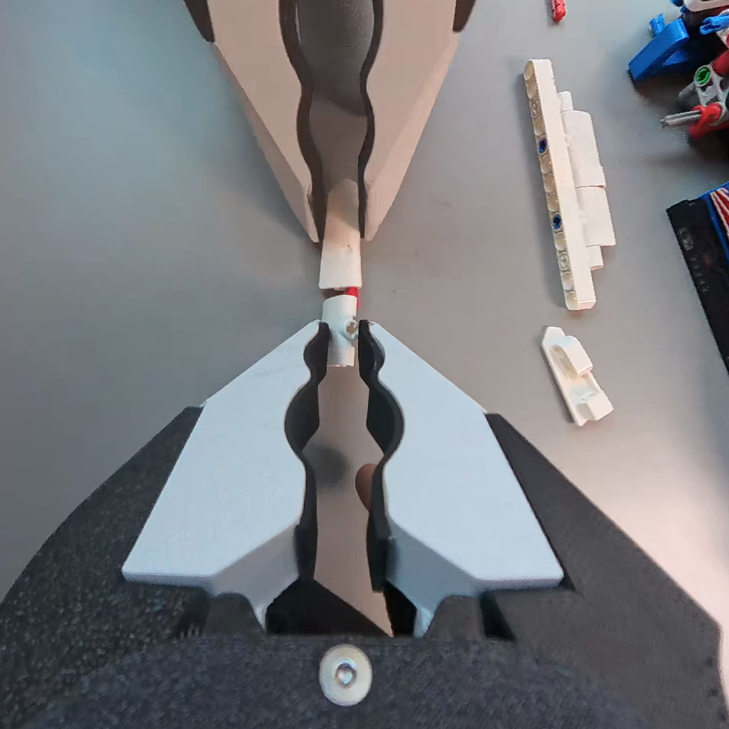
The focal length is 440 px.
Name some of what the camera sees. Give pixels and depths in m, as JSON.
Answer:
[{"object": "small white panel", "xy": [576, 375], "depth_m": 0.172}, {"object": "small white connector", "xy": [340, 330], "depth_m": 0.152}, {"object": "red pin", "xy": [556, 1], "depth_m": 0.189}]

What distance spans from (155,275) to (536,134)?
0.16 m

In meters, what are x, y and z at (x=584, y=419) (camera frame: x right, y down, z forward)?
(0.083, 0.021, 0.173)

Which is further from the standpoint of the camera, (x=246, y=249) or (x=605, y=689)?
(x=246, y=249)

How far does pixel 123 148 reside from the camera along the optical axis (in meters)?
0.15

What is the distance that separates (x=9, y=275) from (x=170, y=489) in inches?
4.72

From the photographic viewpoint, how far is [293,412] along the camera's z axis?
0.10 metres

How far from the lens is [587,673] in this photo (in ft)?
0.18

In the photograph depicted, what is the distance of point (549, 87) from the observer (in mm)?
180

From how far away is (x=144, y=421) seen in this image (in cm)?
14.6

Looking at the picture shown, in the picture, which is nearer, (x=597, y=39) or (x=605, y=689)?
(x=605, y=689)

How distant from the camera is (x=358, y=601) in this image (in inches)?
6.01

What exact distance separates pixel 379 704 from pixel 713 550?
193 mm

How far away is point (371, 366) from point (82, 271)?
10.5 cm

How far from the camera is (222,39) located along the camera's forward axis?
0.12 m

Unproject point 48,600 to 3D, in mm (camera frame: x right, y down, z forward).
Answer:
(-44, 32, 58)

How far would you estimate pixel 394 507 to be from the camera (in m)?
0.07
